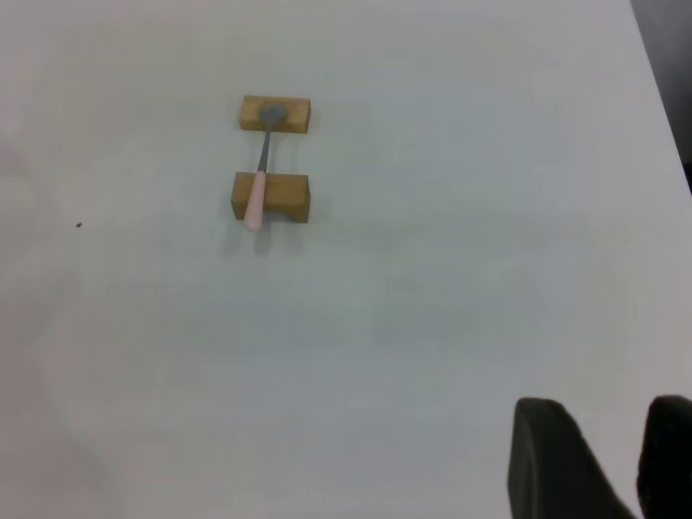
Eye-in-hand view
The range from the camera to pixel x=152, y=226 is 559 mm.
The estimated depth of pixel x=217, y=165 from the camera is 592 mm.
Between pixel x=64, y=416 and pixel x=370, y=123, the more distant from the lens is pixel x=370, y=123.
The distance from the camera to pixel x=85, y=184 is 581 mm.
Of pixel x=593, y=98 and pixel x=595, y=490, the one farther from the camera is pixel x=593, y=98.
